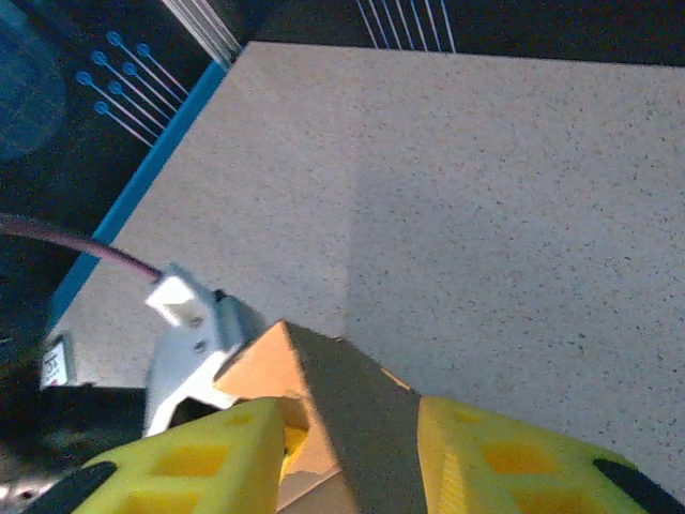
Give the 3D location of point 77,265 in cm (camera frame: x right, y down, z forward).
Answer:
(-41.6, 0.6, 64.9)

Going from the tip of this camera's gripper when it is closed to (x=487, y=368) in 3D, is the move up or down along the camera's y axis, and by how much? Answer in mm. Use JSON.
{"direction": "down", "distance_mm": 50}

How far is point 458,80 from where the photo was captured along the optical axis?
45.7 cm

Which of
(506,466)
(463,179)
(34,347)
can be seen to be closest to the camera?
(506,466)

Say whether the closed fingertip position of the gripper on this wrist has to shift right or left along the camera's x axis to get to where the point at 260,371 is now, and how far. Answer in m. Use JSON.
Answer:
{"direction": "left", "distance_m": 0.041}

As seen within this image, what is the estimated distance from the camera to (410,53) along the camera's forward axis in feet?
1.663

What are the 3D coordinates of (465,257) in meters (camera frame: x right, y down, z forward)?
(0.107, -0.003, 0.372)

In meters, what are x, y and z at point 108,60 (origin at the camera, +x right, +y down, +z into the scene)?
(-0.349, -0.298, 0.615)

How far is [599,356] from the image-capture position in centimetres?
29.7

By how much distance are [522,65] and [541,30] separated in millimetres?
41

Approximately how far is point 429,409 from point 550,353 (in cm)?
27.0

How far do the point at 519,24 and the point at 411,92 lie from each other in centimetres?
12.8

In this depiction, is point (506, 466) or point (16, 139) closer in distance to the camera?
point (506, 466)

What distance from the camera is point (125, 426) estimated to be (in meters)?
0.211

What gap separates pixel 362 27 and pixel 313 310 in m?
0.358

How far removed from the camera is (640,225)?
12.61 inches

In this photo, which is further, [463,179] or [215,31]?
[215,31]

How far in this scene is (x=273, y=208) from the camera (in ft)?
1.642

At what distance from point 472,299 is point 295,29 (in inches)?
18.40

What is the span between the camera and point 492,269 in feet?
1.169

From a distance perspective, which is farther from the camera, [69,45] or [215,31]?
[215,31]

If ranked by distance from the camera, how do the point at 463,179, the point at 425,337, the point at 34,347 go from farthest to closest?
the point at 463,179, the point at 425,337, the point at 34,347

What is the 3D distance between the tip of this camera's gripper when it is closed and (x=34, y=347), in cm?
13.3

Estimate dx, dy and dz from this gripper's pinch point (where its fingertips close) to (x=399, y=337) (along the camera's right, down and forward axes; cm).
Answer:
(4.7, 3.2, 27.5)

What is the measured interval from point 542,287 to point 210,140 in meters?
0.496

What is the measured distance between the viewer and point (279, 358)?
197 millimetres

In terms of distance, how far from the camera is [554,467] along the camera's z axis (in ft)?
0.205
